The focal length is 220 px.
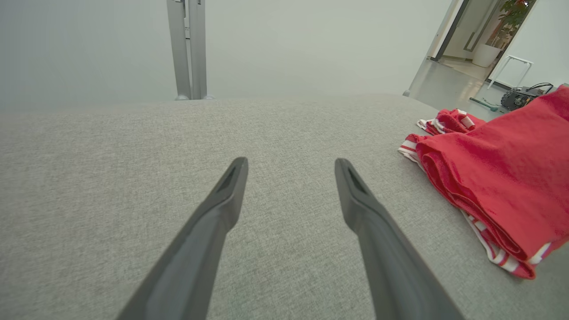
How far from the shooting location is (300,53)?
2.221ft

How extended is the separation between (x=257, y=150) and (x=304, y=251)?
12.0cm

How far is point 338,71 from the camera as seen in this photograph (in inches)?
31.12

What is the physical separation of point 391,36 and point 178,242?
0.98 meters

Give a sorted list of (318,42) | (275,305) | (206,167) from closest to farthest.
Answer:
(275,305) → (206,167) → (318,42)

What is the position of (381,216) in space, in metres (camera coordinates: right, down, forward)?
(0.032, 0.021, 0.070)

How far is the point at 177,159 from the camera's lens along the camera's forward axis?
0.20m

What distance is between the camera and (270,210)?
0.579 ft

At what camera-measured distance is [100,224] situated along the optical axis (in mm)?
142

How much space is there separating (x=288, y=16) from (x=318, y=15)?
0.336 ft

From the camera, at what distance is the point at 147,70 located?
527mm

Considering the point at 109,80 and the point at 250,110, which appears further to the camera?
the point at 109,80

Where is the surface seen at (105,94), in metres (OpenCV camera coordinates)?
(-0.442, -0.142, 0.513)

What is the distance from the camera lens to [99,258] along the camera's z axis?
12.6cm

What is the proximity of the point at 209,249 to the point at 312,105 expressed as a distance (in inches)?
13.39

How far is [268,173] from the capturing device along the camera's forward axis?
210 mm

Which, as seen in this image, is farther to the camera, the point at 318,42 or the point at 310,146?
the point at 318,42

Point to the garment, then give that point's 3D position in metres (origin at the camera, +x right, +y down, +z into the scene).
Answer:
(502, 191), at (0.226, 0.041, 0.214)
